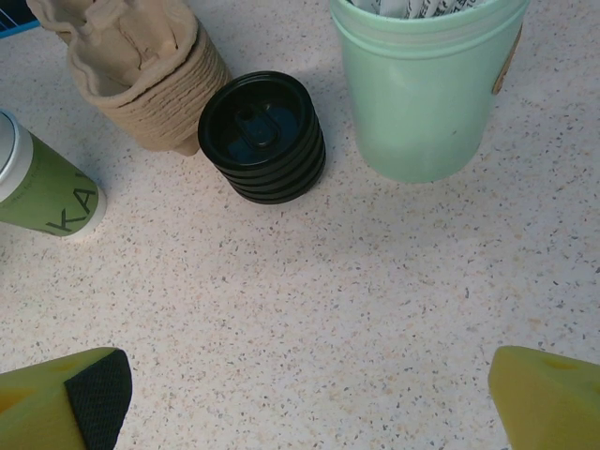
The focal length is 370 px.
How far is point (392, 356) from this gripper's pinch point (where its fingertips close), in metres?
0.19

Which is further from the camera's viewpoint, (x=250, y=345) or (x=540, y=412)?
(x=250, y=345)

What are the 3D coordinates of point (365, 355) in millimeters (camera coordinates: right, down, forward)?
(46, 92, 265)

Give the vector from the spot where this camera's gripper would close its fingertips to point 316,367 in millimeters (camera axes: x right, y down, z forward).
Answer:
(10, 67, 177)

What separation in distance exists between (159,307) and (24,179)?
146 mm

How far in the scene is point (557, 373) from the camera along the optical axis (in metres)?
0.07

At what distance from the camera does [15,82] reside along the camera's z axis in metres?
0.48

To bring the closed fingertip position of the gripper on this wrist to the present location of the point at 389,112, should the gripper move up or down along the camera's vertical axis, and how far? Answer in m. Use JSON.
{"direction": "up", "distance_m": 0.107}

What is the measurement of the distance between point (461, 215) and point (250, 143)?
173mm

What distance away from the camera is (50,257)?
1.206 feet

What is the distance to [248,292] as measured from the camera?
0.30m

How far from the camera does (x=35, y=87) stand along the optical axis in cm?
47.2

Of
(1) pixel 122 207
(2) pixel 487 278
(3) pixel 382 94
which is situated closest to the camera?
(3) pixel 382 94

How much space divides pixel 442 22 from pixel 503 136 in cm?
17.4

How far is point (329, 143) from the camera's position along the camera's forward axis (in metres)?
0.34

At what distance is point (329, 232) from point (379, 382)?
0.12 meters

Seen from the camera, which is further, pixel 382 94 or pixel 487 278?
pixel 487 278

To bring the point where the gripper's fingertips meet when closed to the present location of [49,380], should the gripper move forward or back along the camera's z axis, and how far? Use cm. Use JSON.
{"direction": "back", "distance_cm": 2.1}

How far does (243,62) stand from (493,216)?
0.968 feet

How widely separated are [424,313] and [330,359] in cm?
7.6

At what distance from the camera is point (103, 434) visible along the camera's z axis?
0.08 m

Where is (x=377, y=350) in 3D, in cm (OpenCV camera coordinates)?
(5.5, 8.8, 26.4)

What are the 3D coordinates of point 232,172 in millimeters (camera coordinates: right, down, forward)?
(-50, -41, 266)

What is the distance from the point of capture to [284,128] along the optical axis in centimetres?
28.7

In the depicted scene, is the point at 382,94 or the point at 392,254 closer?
the point at 382,94

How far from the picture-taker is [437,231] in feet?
0.93

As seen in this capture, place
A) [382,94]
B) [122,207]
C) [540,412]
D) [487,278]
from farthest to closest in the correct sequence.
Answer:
1. [122,207]
2. [487,278]
3. [382,94]
4. [540,412]
